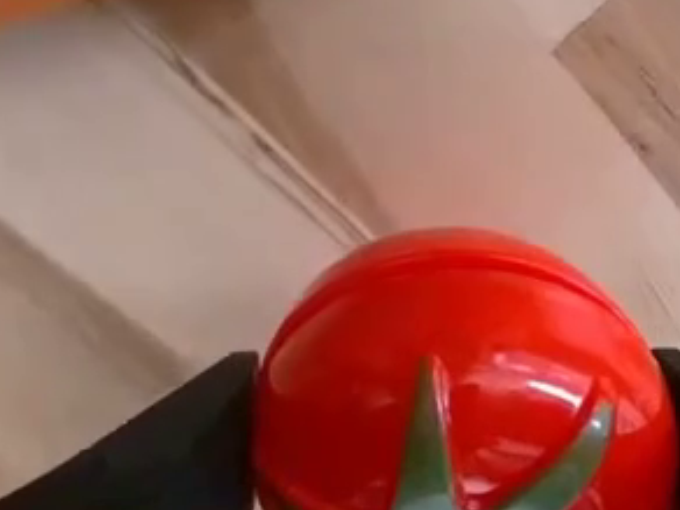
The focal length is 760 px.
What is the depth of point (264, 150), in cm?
13.0
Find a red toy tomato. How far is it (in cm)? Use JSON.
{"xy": [466, 436], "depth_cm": 8.0}
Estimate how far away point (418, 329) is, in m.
0.082
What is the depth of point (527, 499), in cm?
8.2
